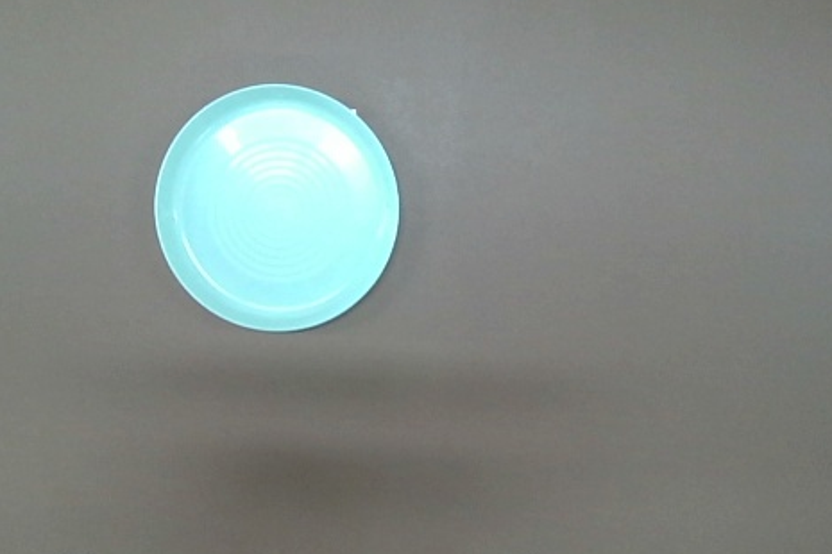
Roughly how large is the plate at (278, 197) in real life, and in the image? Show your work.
Real size ≈ 18.8 cm
Edge pixels: (276, 84), (276, 331)
Size in pixels = 331 − 84 = 247 px
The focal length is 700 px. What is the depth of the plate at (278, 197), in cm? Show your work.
Depth = focal length × real size / size in pixels = 700 × 18.8 / 247 = 53.3 cm
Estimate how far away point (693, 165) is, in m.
0.52
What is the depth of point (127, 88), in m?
0.53
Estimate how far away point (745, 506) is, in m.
0.55
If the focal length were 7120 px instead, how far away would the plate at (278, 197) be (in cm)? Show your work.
Depth = focal length × real size / size in pixels = 7120 × 18.8 / 247 = 541.9 cm
